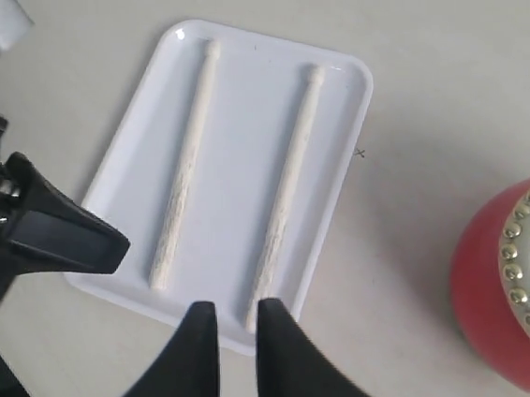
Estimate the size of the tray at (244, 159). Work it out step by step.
Physical span ≈ 27.3 cm
Edges: (169, 323), (264, 35)
Span in pixels = √((264 − 169)² + (323 − 35)²) = 303 px
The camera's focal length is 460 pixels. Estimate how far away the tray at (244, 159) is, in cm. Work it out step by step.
Distance from the camera = focal length × physical span ÷ span in pixels = 460 × 27.3 ÷ 303 = 41.4 cm
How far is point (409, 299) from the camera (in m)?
0.342
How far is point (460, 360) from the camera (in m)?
0.325
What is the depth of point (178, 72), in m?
0.433
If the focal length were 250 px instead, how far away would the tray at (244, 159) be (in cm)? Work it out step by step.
Distance from the camera = focal length × physical span ÷ span in pixels = 250 × 27.3 ÷ 303 = 22.5 cm
